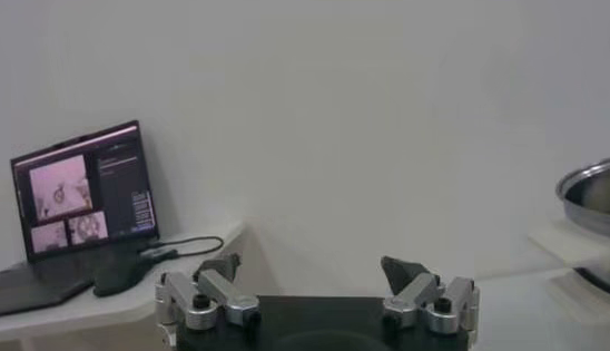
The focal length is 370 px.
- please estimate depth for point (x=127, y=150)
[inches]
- 30.5in
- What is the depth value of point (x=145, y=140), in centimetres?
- 80.5cm
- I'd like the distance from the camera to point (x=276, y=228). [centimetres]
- 76.7cm
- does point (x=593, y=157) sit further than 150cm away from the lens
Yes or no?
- no
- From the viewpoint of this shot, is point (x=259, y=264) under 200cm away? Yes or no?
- yes
